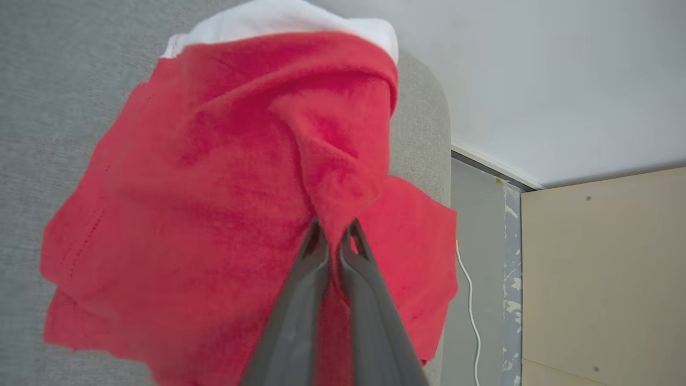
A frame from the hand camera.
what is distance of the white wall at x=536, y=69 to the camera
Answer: about 444 millimetres
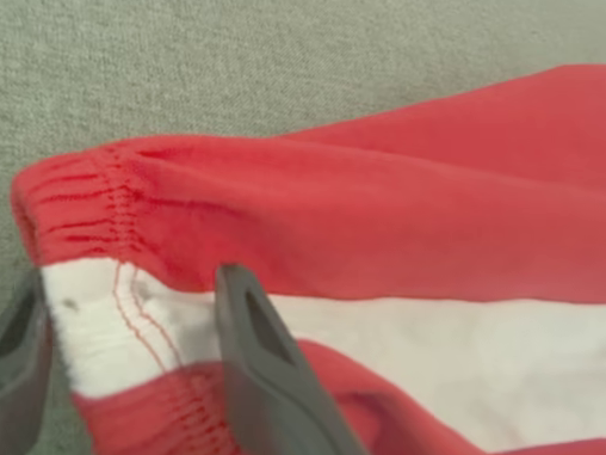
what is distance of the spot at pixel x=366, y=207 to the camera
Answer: about 152 millimetres
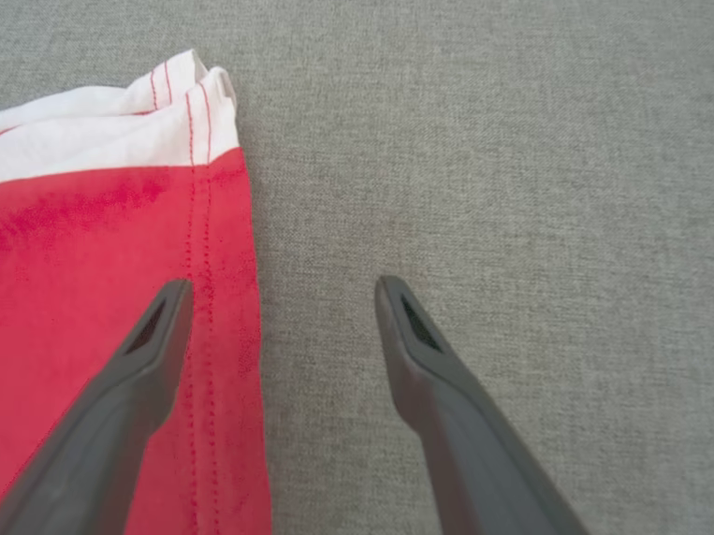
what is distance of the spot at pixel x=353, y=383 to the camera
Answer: about 134 millimetres
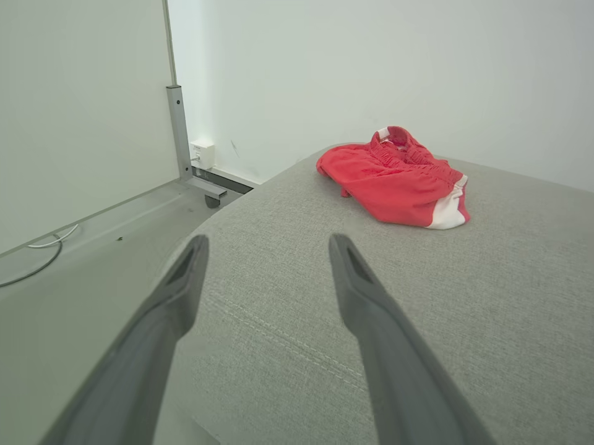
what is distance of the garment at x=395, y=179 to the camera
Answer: about 350 millimetres
